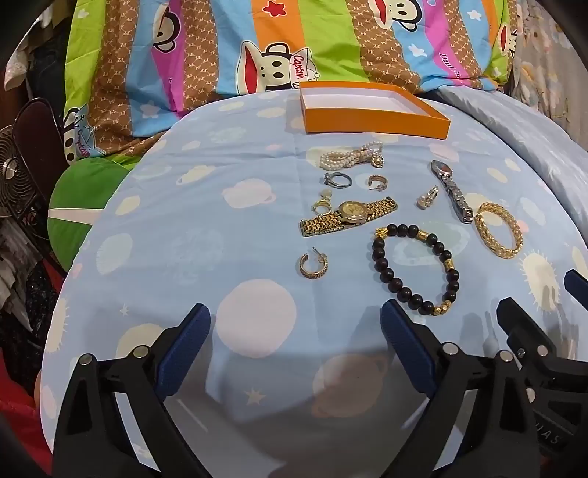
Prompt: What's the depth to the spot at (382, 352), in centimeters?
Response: About 10.1 cm.

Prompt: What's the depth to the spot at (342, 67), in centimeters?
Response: About 47.2 cm.

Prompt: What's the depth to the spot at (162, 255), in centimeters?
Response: About 15.4 cm.

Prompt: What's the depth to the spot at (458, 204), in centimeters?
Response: About 15.5 cm.

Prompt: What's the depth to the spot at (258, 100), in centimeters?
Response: About 38.8 cm.

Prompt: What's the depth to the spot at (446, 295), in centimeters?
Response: About 11.2 cm.

